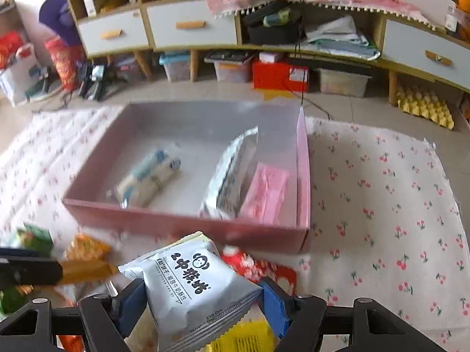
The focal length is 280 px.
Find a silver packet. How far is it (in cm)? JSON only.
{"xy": [221, 202], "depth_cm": 26.1}
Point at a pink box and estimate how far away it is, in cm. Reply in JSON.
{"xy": [194, 131], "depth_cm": 38.4}
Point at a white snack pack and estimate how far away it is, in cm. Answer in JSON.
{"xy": [196, 296], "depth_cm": 12.2}
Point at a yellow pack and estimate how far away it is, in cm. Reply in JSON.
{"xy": [252, 340], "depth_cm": 19.6}
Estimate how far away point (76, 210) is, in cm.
27.9
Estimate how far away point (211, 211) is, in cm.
26.4
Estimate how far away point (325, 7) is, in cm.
69.3
